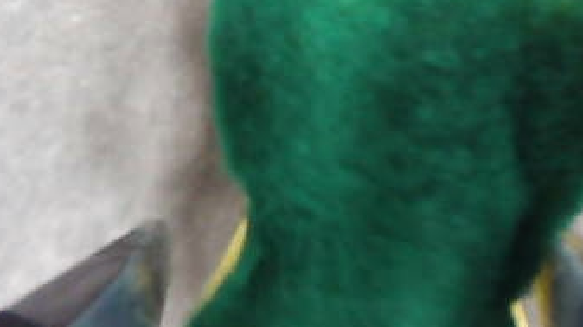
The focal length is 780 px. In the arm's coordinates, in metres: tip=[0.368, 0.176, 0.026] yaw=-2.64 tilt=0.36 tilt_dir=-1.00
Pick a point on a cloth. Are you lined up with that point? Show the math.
Cloth: pixel (391, 248)
Spot straight below the gripper: (352, 238)
Offset right in the picture ≈ 0.006 m
Offset up in the picture ≈ 0.002 m
Picture right, in the arm's axes = (cos(yaw), sin(yaw)) = (cos(-2.64), sin(-2.64)) = (-0.877, -0.481)
Picture up, in the arm's axes = (-sin(yaw), cos(yaw)) = (0.481, -0.877)
Move = offset right × picture right + offset up × picture up = 0.006 × (-0.877, -0.481) + 0.002 × (0.481, -0.877) = (-0.004, -0.005) m
New position = tip + move = (0.368, 0.176) + (-0.004, -0.005) = (0.364, 0.171) m
Length of the move = √((-0.004)² + (-0.005)²) = 0.006 m
Lined up (within 0.02 m)? 0.006 < 0.02, so yes
